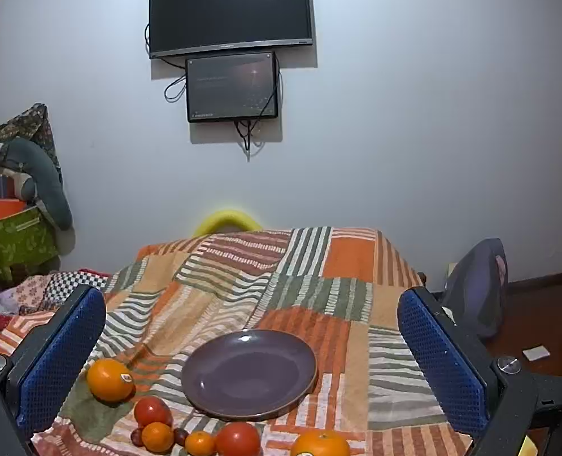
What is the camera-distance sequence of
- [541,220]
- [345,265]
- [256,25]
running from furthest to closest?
1. [541,220]
2. [256,25]
3. [345,265]

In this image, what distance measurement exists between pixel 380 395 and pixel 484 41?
1.68m

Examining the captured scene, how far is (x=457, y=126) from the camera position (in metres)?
1.44

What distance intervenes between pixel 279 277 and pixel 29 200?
1432 mm

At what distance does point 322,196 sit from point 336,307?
0.96m

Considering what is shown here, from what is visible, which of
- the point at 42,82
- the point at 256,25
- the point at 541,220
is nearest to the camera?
the point at 256,25

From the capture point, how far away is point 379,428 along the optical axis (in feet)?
1.20

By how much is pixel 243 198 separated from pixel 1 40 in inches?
70.04

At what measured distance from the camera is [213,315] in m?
0.65

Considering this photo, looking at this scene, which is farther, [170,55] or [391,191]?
[391,191]

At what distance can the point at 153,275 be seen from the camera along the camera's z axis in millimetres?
758

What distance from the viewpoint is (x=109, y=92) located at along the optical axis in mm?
1445

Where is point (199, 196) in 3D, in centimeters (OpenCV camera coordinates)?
(-37.5, -14.3, 157.8)

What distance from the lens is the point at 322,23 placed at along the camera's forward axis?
1338mm

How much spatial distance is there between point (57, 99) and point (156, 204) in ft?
2.61

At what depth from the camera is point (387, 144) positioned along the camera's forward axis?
1.48 m

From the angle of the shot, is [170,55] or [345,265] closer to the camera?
[345,265]

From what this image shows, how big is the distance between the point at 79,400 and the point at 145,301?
33.2 cm

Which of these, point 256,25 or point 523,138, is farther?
point 523,138

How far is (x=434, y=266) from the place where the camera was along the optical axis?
1640 millimetres

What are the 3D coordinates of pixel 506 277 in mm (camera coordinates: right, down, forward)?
(1045, 254, 1359)

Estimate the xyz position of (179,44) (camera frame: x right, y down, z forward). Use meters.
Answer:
(-0.428, -0.788, 1.309)

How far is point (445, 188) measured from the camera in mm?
1526
